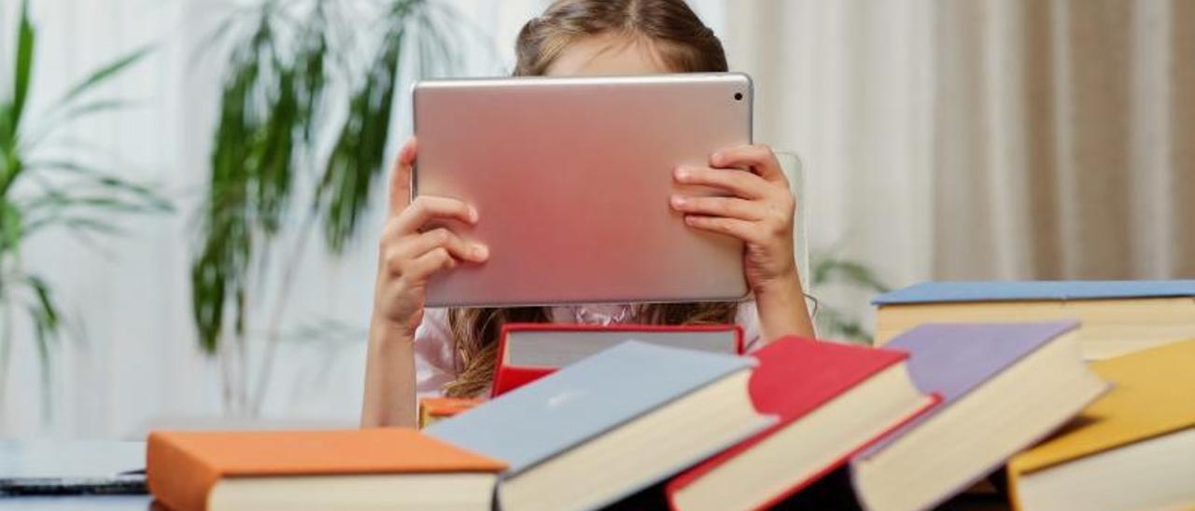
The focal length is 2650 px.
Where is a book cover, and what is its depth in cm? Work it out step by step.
Pixel: (583, 401)
Endpoints: (431, 435), (752, 358)
Span in the image = √((752 - 431)² + (435 - 358)²) = 330 px
Actual span ≈ 17.8 cm
Depth = focal length × actual span / span in the image = 2650 × 17.8 / 330 = 142.9 cm
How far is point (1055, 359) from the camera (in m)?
1.433
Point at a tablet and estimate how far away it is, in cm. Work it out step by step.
Pixel: (581, 186)
Endpoints: (414, 178), (741, 171)
Span in the image = √((741 - 414)² + (178 - 171)²) = 327 px
Actual span ≈ 24.3 cm
Depth = focal length × actual span / span in the image = 2650 × 24.3 / 327 = 196.9 cm
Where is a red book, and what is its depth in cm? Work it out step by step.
Pixel: (588, 340)
Endpoints: (498, 360), (741, 328)
Span in the image = √((741 - 498)² + (360 - 328)²) = 245 px
Actual span ≈ 15.5 cm
Depth = focal length × actual span / span in the image = 2650 × 15.5 / 245 = 167.7 cm
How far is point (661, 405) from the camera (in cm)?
138.2
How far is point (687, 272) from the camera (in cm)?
198.1
